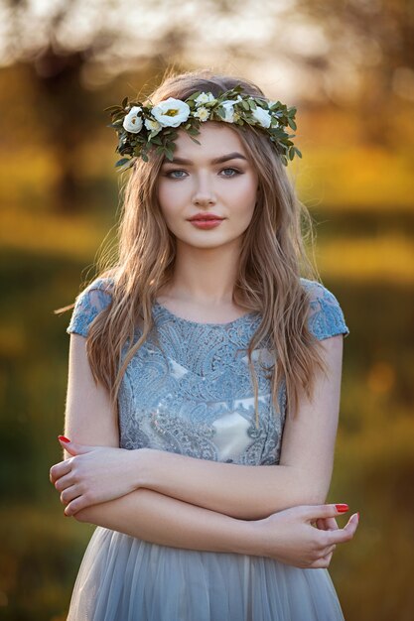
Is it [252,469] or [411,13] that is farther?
[411,13]

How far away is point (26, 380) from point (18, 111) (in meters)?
1.77

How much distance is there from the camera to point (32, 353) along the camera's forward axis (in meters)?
5.98

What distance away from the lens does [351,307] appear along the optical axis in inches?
239

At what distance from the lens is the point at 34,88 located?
247 inches

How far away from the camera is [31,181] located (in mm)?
6453

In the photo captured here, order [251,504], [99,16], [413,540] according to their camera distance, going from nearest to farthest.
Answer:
[251,504] → [413,540] → [99,16]

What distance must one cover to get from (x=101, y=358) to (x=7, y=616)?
2.46 m

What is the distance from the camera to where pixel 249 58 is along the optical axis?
18.4 ft

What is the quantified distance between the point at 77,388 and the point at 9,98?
423 centimetres

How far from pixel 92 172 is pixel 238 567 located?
4266mm

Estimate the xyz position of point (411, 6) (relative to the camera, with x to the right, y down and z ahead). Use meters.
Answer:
(1.23, -1.83, 5.96)

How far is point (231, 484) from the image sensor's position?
7.70 feet

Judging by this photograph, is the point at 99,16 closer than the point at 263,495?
No

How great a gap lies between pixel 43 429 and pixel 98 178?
5.57 feet

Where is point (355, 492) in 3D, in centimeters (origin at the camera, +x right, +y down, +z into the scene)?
(80, 98, 532)

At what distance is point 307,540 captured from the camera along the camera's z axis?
231 cm

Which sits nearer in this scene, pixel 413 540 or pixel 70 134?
pixel 413 540

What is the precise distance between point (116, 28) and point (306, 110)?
126 centimetres

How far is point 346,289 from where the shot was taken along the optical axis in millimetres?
6062

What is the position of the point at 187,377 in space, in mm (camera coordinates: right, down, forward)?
(-50, 168, 2484)

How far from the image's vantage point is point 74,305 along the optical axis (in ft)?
8.66

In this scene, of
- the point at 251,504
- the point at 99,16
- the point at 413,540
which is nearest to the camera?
the point at 251,504
